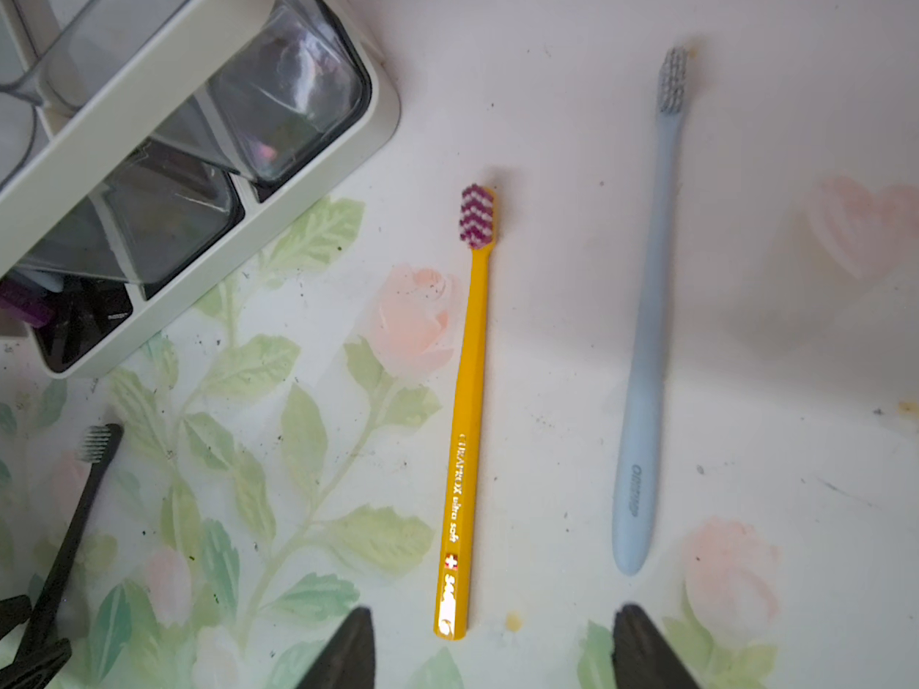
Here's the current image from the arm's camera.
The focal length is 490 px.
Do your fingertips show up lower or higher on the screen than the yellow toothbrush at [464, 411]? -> lower
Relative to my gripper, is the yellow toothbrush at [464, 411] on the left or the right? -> left
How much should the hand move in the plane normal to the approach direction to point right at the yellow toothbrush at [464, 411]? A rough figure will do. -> left 1 centimeter, then down 3 centimeters
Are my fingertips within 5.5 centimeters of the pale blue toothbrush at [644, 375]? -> nope
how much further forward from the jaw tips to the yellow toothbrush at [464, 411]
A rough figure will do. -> 11 centimeters
